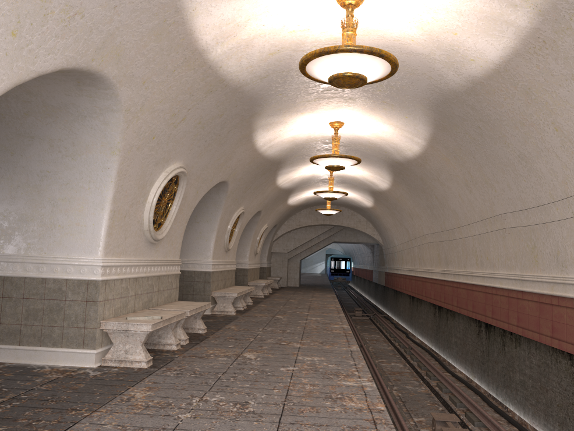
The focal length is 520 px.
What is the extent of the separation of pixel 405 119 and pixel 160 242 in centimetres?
458

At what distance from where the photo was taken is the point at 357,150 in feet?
40.3

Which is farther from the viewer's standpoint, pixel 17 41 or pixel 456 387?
pixel 456 387

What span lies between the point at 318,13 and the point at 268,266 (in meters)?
19.5

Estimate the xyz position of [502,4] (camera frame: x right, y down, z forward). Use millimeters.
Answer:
(1968, -1931, 4728)

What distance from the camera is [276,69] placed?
22.8 ft

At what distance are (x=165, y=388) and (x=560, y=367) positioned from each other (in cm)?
509

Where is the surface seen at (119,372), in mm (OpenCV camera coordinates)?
(-1821, 1702, 5595)

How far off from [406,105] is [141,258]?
471cm

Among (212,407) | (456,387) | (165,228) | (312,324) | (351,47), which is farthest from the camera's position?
(312,324)

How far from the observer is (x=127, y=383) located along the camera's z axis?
5.13 meters

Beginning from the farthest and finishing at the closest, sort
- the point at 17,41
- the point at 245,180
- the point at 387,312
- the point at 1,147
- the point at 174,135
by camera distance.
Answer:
the point at 387,312, the point at 245,180, the point at 174,135, the point at 1,147, the point at 17,41

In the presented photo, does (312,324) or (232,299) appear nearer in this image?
(312,324)

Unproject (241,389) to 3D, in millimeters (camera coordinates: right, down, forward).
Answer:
(-443, 1711, 5059)

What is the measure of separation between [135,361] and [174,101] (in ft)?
9.97

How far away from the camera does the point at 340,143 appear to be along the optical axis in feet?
38.8

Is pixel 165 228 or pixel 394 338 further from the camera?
pixel 394 338

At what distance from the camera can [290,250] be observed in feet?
82.8

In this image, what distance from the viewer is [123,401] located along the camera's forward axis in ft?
14.7

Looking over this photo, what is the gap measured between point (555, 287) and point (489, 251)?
260 cm

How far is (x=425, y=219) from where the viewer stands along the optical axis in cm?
1381

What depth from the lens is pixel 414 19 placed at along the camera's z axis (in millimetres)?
5606

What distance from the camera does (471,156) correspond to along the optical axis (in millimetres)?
8308
